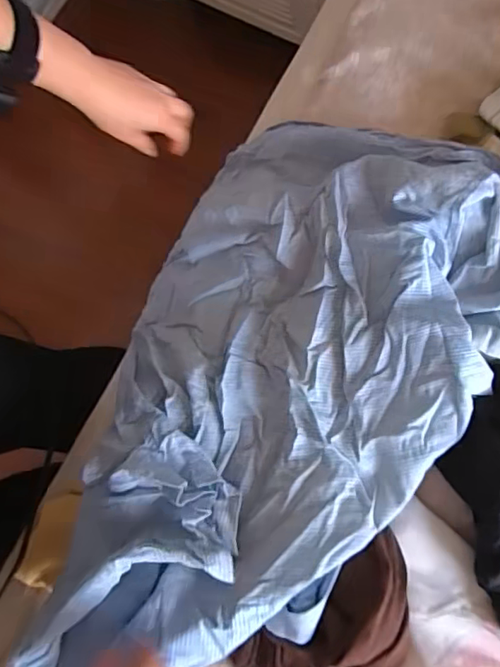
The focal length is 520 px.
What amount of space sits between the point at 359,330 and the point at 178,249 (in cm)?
27.9

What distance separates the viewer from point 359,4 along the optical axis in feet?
2.170

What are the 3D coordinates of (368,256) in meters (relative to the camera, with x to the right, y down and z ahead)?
(0.124, -0.076, 0.503)

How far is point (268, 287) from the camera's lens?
0.588 m

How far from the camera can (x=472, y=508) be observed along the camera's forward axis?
0.505m

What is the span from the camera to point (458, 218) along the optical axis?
0.465 metres

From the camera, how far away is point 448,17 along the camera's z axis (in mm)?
607

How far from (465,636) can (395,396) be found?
222 mm

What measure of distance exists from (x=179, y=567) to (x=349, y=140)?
47.3cm

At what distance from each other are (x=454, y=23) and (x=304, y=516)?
0.601 m

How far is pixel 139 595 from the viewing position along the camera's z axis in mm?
502

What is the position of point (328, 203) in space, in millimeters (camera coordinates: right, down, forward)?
(88, -133, 532)

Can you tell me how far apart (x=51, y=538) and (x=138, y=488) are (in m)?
0.132

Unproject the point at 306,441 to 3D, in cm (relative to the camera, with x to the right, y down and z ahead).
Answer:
(6.0, 10.1, 49.1)

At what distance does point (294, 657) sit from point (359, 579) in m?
0.096

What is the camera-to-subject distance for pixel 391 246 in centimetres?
48.7

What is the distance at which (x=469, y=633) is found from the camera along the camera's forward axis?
440mm

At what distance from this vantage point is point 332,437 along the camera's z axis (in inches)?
18.89
